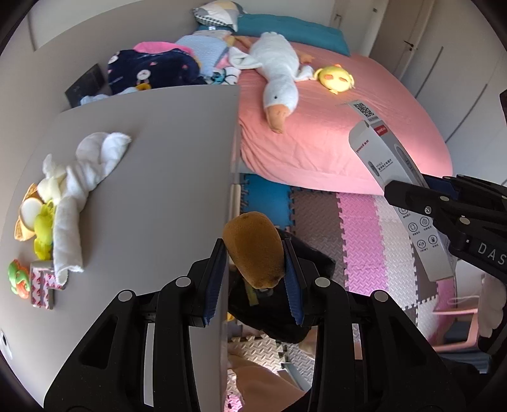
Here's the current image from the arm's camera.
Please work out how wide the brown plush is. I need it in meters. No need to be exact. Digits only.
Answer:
0.03
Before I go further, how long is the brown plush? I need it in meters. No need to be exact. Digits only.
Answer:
0.04
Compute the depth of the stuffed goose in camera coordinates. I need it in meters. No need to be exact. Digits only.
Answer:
0.75
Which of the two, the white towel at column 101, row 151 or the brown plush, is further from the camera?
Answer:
white towel
